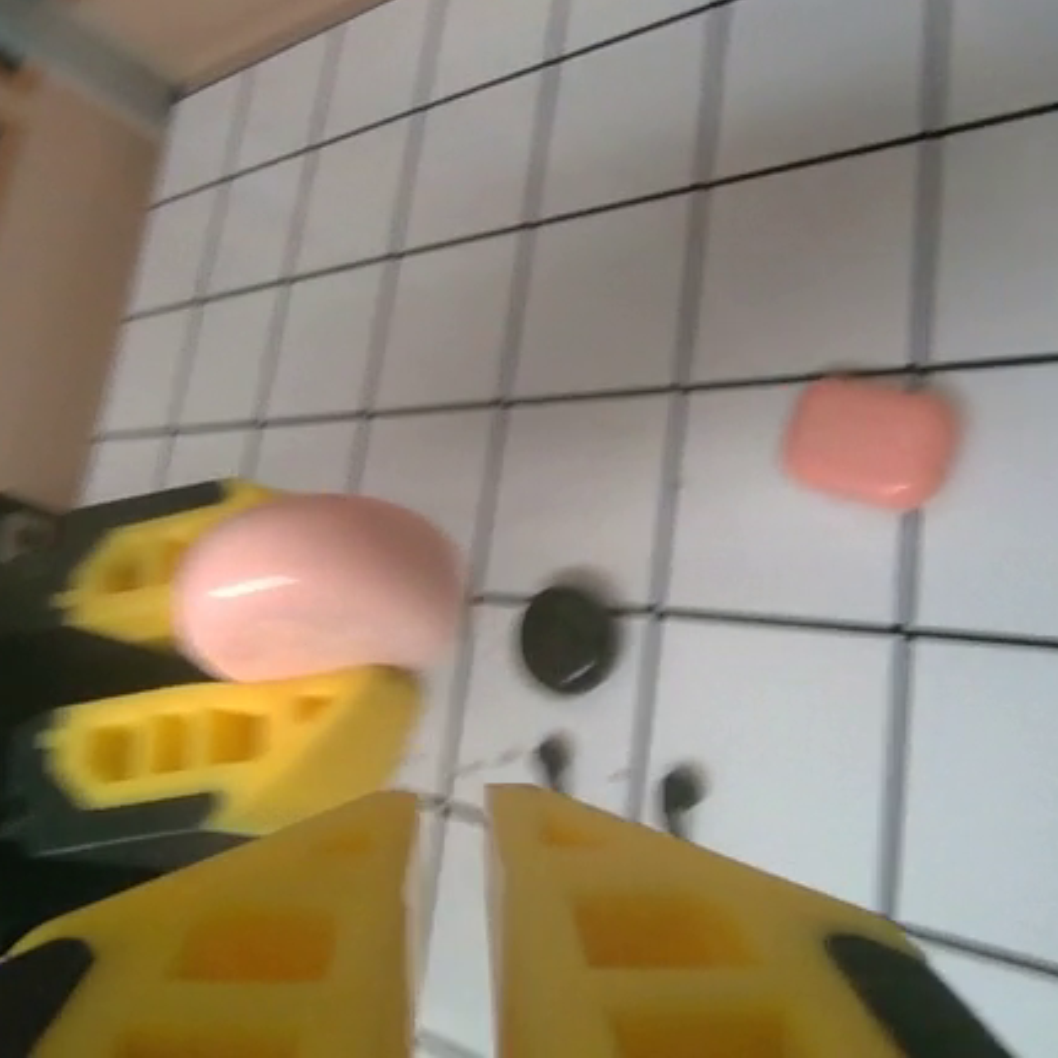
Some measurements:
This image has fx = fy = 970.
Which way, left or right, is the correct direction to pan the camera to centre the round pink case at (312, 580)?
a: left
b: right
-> a
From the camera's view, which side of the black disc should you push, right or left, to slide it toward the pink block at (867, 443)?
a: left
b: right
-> a
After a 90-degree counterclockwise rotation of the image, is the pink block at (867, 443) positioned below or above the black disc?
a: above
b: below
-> a
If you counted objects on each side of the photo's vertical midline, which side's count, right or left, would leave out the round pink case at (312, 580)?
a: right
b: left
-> a
